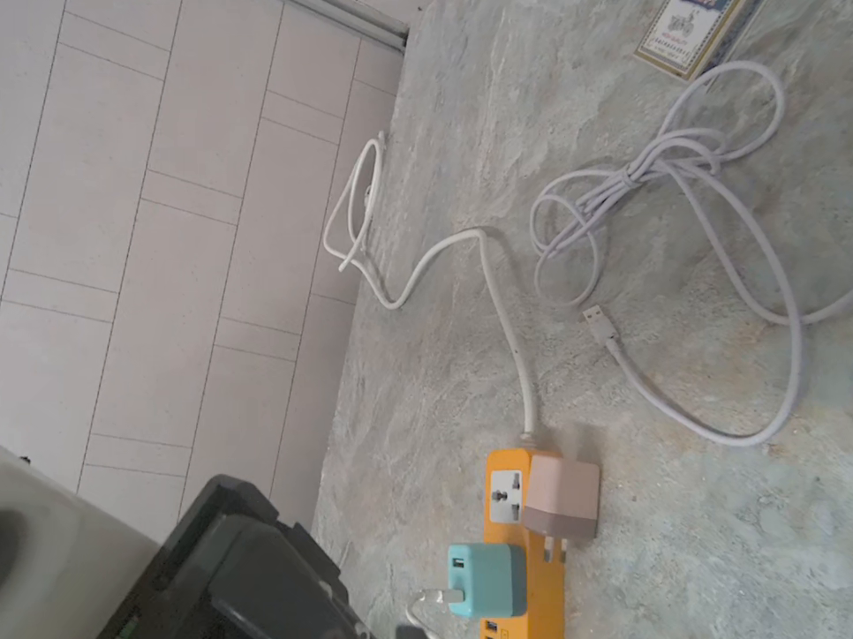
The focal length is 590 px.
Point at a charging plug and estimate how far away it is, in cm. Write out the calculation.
Pixel: (486, 568)
Endpoints: (448, 580), (525, 580)
Span in pixels = 525 - 448 = 77 px
True span ≈ 5.0 cm
Depth = focal length * true span / span in pixels = 590 * 5.0 / 77 = 38.3 cm
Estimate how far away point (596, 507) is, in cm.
38.5
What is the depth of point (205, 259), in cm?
82.3
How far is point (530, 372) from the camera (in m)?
0.471
